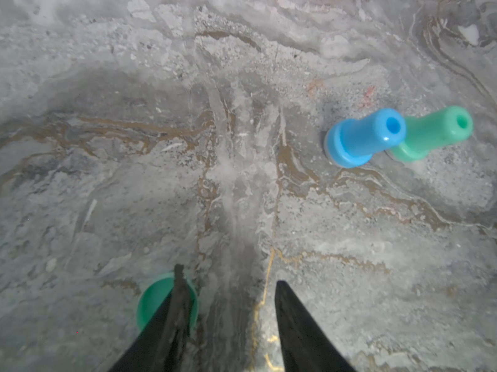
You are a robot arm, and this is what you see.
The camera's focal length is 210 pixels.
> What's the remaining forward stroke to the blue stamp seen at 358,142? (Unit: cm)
4.0 centimetres
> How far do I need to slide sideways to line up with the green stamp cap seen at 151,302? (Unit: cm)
left by 3.6 centimetres
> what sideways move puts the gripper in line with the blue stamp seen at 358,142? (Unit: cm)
right by 6.4 centimetres
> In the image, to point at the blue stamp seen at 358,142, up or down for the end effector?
up
